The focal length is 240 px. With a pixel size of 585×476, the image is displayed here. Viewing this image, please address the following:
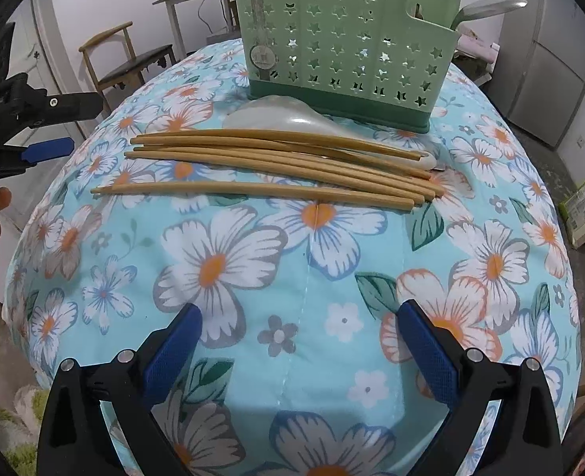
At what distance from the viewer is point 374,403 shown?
0.08 m

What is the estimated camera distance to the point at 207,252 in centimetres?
12.1

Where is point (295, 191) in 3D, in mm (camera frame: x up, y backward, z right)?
(26, -135, 2)

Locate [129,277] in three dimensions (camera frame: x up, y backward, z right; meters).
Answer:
(-0.022, -0.114, -0.093)

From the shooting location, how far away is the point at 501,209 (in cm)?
12.7

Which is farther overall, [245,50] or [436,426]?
[245,50]

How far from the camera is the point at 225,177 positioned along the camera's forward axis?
148mm

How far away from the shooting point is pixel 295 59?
16.0 centimetres

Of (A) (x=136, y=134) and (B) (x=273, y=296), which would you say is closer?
(B) (x=273, y=296)

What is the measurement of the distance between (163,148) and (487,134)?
0.30 m

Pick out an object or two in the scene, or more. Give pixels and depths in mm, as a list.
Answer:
- caddy (341, 52): 142 mm
- spoon (278, 113): 163 mm
- chopsticks (270, 166): 146 mm

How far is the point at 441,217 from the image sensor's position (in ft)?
0.42

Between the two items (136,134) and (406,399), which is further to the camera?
(136,134)

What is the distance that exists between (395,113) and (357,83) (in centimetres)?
4.1

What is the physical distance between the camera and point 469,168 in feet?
0.49

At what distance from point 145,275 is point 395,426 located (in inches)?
5.64

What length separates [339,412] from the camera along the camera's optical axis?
79mm

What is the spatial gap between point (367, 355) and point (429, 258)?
0.06m
